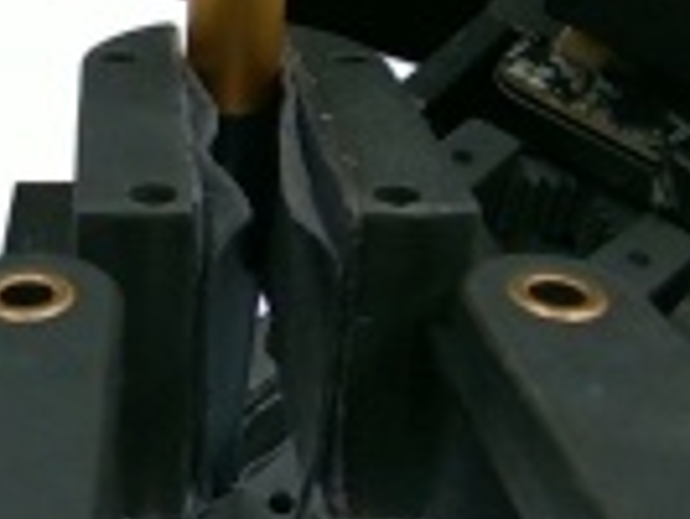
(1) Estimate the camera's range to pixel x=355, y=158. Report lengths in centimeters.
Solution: about 9 centimeters
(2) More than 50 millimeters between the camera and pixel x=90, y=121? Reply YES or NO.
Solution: YES
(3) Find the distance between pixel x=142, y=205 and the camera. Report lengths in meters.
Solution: about 0.08 meters
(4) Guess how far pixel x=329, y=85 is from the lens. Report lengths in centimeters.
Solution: about 10 centimeters
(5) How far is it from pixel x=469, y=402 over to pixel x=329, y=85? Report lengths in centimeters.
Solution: about 4 centimeters
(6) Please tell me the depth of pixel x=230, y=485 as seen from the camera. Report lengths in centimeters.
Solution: about 13 centimeters
